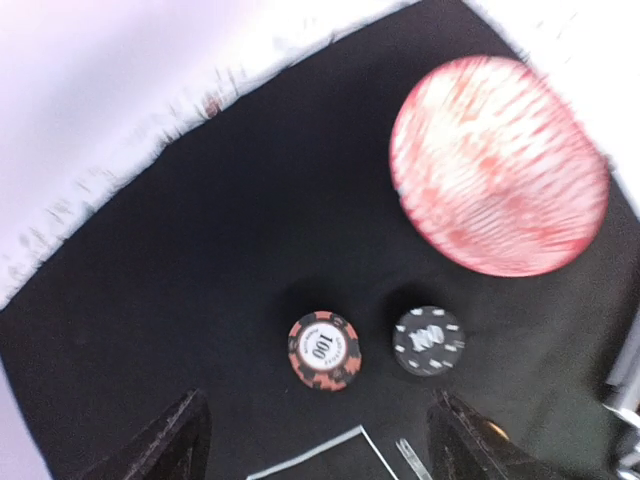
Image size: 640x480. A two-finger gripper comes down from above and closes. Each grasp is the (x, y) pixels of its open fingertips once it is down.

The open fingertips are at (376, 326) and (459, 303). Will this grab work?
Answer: No

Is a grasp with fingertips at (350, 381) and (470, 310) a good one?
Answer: No

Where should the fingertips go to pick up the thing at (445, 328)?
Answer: [[385, 359], [467, 333]]

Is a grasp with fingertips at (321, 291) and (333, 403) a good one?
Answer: Yes

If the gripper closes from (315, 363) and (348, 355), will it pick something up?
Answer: No

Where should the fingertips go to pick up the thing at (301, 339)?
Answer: [[286, 312], [369, 383]]

